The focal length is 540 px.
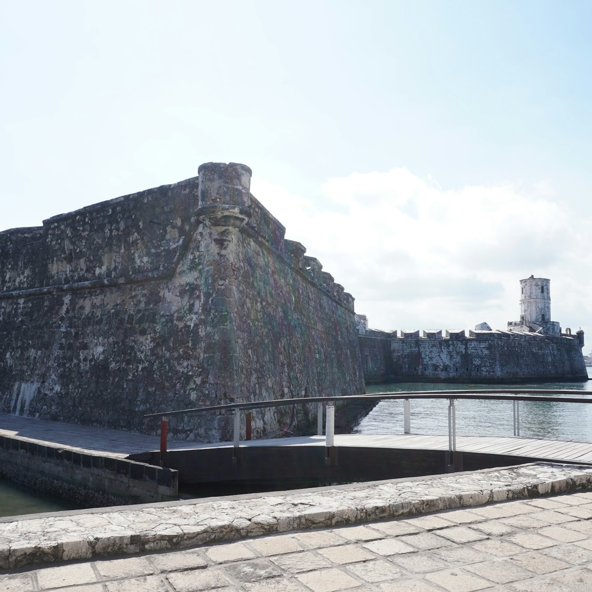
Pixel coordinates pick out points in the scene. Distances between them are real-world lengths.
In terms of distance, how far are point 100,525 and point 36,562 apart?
423mm

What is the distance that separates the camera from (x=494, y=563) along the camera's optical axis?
270 cm

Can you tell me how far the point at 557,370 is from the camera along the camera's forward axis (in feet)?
146

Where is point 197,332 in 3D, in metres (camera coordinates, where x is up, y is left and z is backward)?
(-0.66, 1.81, -9.90)

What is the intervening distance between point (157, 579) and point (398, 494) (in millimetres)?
1910

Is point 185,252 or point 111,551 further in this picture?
point 185,252

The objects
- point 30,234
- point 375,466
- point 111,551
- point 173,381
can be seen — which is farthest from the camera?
point 30,234

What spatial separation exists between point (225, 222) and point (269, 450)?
4425 mm

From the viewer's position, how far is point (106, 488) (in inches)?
289

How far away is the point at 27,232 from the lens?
1438 cm

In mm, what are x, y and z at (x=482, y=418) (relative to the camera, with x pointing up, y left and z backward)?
(-4318, -6554, -18969)

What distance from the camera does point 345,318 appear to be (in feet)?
80.1

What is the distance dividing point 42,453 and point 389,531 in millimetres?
7075

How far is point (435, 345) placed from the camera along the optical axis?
42.1 m

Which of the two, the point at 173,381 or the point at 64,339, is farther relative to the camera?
the point at 64,339

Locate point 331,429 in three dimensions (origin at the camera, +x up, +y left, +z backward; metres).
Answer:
(-1.68, -0.45, -6.82)

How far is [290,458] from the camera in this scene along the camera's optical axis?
7.17 m

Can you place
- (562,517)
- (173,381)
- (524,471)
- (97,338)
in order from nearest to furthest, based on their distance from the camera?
1. (562,517)
2. (524,471)
3. (173,381)
4. (97,338)

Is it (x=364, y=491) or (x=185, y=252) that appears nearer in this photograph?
(x=364, y=491)

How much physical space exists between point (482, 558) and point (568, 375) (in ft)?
159

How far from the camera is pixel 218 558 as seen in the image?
2.73 m

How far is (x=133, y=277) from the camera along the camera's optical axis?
11188 mm

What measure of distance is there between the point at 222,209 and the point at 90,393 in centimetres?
502
